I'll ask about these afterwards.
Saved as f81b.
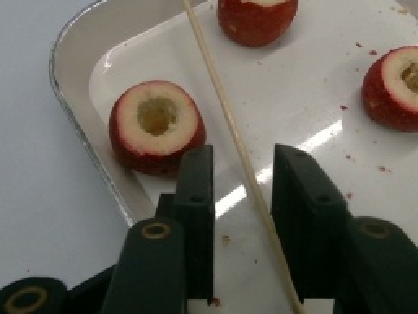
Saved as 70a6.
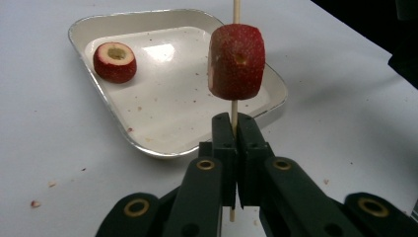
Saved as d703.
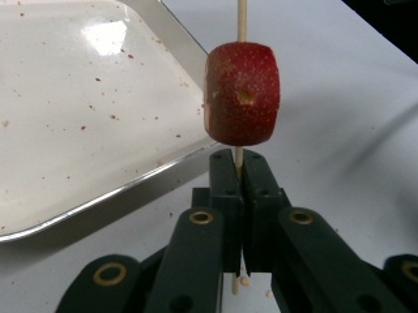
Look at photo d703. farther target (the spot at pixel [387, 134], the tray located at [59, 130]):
the spot at pixel [387, 134]
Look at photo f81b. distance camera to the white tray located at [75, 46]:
12.9 centimetres
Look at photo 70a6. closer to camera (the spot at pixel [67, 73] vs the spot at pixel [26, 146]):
the spot at pixel [26, 146]
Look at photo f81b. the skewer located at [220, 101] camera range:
13.2 centimetres
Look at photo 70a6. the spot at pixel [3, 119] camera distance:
12.8 centimetres
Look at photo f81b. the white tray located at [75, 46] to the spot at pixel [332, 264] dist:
11.3 centimetres
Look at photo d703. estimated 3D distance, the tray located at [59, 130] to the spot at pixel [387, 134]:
24.7 centimetres
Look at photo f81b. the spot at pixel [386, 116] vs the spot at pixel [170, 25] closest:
the spot at pixel [386, 116]
